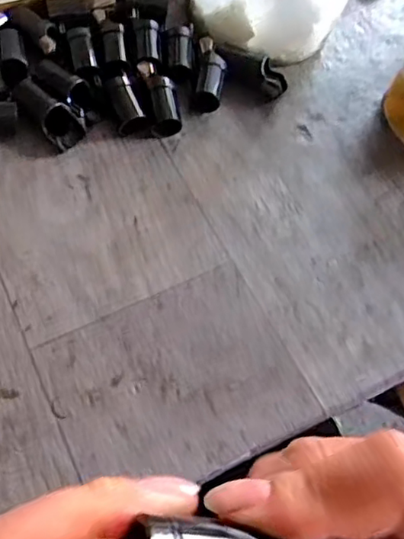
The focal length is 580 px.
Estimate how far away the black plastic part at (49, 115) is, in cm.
37.4
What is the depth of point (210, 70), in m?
0.384
